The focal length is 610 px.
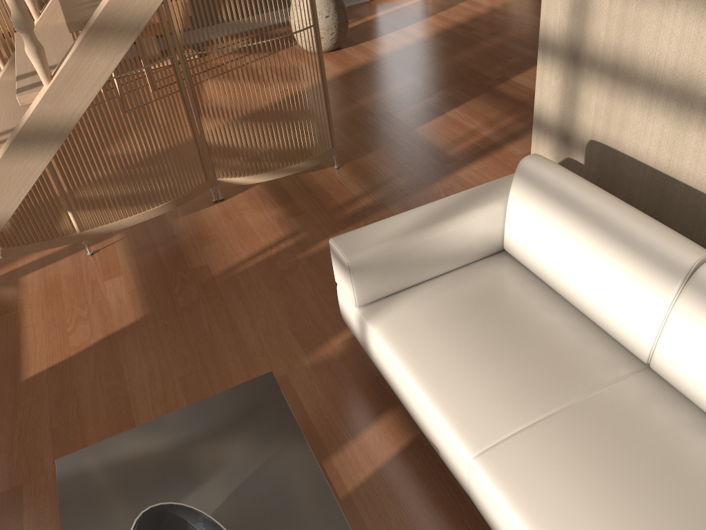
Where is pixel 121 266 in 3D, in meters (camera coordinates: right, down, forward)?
(-1.20, 0.01, 3.17)

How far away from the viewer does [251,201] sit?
140 inches

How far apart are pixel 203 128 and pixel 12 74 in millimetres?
980

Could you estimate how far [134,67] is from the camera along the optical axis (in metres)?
2.95

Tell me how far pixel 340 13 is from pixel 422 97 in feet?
4.61

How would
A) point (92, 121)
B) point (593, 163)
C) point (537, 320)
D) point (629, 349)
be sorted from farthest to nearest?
point (92, 121) → point (593, 163) → point (537, 320) → point (629, 349)

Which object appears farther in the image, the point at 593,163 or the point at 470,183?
the point at 470,183

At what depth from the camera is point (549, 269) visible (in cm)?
204

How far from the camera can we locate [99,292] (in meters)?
3.01

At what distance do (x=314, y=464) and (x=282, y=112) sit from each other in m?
3.32

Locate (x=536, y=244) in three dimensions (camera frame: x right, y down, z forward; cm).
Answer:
(62, -7, 207)

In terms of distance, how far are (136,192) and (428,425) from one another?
7.05 ft

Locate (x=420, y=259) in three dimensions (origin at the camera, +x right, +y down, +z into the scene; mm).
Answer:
(235, -20, 2133)

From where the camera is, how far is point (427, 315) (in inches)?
80.0

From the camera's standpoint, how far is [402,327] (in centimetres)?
201

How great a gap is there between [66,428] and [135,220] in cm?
128

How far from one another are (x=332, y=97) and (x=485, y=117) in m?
1.22

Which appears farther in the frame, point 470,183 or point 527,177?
point 470,183

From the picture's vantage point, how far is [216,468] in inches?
69.3

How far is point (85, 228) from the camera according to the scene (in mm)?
3195

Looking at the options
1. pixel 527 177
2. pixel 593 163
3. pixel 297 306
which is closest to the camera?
pixel 527 177

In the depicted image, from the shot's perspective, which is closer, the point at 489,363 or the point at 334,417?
the point at 489,363

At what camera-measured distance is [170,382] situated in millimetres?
2468
